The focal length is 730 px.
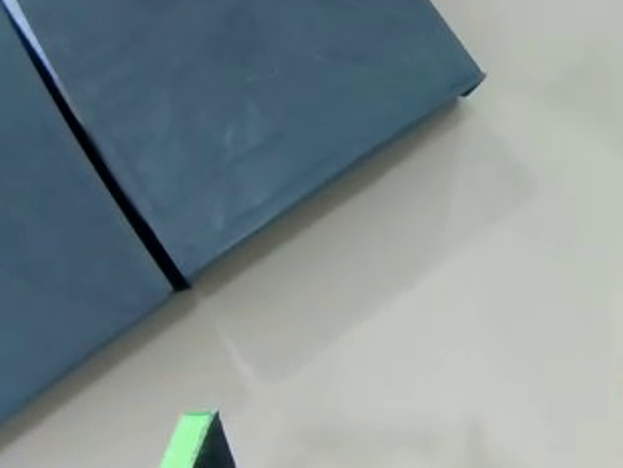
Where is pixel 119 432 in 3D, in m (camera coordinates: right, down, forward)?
(-0.125, 0.127, 0.448)

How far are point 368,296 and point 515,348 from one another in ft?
0.318

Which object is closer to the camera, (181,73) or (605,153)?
(181,73)

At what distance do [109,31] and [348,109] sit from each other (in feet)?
0.502

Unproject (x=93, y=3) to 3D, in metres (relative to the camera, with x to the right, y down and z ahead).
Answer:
(-0.137, -0.139, 0.420)

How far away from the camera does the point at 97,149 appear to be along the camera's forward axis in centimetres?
41.6

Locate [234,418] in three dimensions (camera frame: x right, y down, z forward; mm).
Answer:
(-50, 114, 442)

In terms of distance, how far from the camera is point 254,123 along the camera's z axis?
0.416 m

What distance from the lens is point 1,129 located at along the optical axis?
412 millimetres

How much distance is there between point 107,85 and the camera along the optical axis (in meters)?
0.416

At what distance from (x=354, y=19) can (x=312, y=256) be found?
0.151 meters

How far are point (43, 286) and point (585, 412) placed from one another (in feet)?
1.089

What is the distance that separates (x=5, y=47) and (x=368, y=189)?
25.1 centimetres

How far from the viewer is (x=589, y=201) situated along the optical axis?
45.3cm

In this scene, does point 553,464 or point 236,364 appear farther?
point 236,364

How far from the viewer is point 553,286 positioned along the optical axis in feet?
1.443

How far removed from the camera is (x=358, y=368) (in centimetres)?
44.1

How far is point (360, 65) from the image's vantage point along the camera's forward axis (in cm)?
42.0

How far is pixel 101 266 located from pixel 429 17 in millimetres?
243

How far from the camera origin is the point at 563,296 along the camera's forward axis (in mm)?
437

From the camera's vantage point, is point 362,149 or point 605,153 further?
point 605,153
